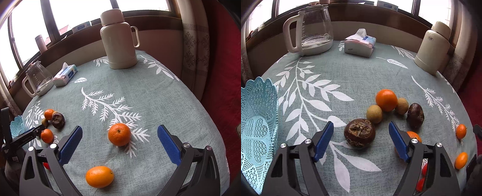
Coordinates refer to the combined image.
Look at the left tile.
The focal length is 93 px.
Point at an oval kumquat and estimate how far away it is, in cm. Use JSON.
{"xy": [100, 176], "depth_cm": 9.4}
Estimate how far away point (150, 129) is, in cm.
16.1
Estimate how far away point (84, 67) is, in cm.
46.3
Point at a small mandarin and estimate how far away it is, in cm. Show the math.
Pixel: (119, 134)
Opposite edges: (107, 134), (131, 134)
Apparent span = 131 − 107 = 24 px
Actual span ≈ 3.9 cm
Depth = focal length × actual span / apparent span = 93 × 3.9 / 24 = 15.1 cm
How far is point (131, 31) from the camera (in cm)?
49.5
